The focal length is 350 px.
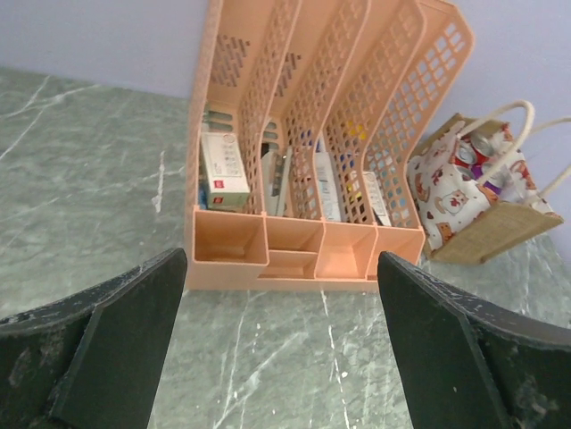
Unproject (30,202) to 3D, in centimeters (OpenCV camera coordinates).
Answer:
(-30.5, -1.8, 41.6)

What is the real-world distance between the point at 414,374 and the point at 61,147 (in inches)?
20.07

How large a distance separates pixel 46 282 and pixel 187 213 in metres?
0.171

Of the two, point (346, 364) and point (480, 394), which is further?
point (346, 364)

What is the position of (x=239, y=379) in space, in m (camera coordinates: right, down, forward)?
(-0.052, 0.188, 0.402)

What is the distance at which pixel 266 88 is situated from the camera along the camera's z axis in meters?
0.455

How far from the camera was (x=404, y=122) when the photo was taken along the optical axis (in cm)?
55.3

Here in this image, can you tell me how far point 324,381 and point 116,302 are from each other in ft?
1.302

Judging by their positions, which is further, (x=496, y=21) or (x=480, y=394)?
(x=496, y=21)

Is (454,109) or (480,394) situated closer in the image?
(480,394)

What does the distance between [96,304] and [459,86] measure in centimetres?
72.4

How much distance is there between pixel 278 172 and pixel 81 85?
1.075ft

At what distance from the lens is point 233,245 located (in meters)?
0.459

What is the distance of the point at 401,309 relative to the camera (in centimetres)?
12.8

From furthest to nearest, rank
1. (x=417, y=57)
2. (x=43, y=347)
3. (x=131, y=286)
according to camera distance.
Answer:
(x=417, y=57)
(x=131, y=286)
(x=43, y=347)

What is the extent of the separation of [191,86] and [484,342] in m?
0.581

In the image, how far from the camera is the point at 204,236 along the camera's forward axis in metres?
0.432

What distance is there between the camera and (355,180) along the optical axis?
53.6cm

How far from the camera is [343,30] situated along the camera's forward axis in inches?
17.37

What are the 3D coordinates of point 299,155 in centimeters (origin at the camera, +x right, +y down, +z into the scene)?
(2.3, -9.3, 53.7)

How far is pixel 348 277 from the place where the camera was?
0.498 metres

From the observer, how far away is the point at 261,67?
0.480 metres

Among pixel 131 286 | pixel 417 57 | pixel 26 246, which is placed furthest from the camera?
pixel 417 57
